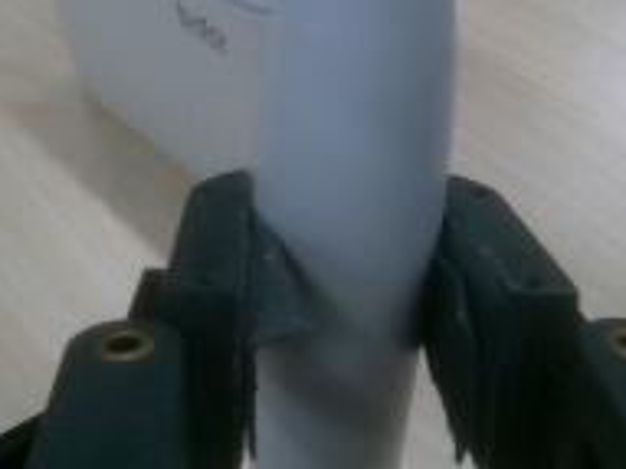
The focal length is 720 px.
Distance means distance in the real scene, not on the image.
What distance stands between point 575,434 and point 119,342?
1.78 inches

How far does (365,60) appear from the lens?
76 millimetres

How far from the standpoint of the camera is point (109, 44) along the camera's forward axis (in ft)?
0.859

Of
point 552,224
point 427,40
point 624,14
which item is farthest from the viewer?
point 624,14

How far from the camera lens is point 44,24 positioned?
13.69 inches

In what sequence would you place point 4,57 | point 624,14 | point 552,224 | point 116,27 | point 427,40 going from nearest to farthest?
point 427,40 < point 116,27 < point 552,224 < point 4,57 < point 624,14

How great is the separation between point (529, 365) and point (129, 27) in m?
0.205

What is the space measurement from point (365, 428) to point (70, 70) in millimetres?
283

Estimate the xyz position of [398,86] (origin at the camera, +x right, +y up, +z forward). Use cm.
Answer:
(0.9, 1.6, 7.8)

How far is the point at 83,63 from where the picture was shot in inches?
11.72

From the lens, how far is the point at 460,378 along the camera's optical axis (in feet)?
0.273

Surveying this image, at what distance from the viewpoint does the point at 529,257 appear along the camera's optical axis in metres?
0.079

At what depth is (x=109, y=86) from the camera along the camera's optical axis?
0.957ft

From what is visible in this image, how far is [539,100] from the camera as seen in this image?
32.9cm

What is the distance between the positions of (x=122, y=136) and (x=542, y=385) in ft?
0.862

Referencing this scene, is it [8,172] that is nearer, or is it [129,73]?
[129,73]

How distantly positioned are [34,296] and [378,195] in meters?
0.214

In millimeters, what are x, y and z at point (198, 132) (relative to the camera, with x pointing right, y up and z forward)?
(-42, 38, 259)

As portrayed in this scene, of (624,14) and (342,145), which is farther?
(624,14)

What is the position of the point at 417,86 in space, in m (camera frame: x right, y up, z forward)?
(0.011, 0.016, 0.079)

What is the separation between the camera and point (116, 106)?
0.301 meters

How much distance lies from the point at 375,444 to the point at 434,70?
51 mm
